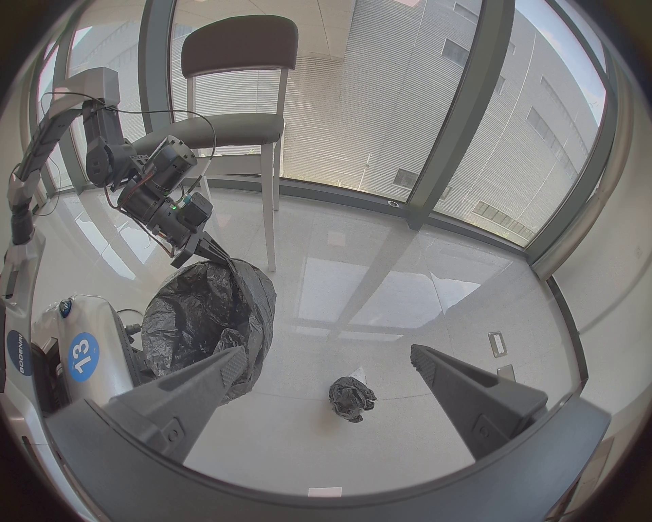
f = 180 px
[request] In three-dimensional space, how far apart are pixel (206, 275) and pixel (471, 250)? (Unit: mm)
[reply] 1320 millimetres.
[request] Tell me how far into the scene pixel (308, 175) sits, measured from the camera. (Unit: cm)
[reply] 91.4 centimetres.
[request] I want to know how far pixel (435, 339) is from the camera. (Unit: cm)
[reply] 52.0 centimetres.
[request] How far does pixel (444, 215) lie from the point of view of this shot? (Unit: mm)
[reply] 1003 millimetres.
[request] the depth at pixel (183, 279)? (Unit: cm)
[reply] 27.4 centimetres.
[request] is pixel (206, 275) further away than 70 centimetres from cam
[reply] No.
